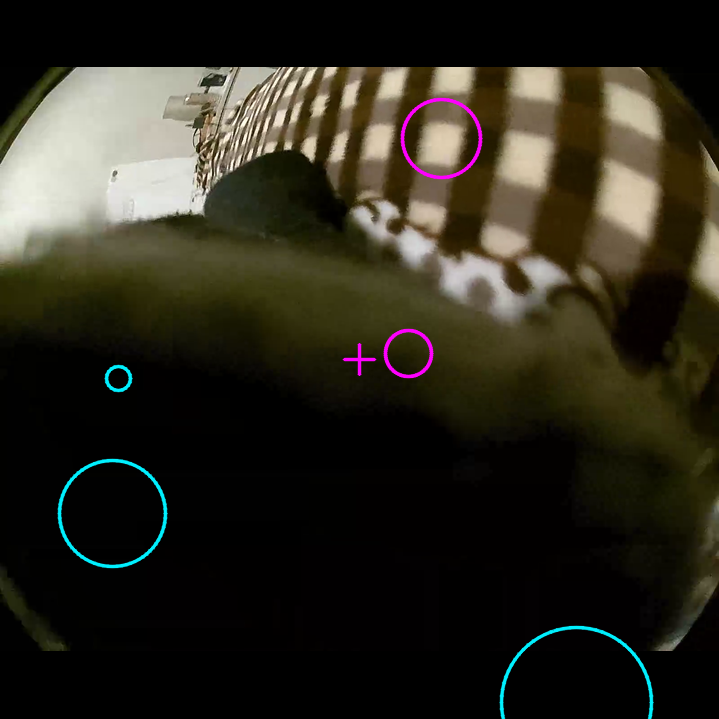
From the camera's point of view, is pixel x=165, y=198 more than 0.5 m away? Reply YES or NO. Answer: YES
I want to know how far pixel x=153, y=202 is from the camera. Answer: Approx. 0.845 m
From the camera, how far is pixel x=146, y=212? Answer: Approx. 0.850 m
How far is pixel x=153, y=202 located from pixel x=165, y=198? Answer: Approx. 0.064 m
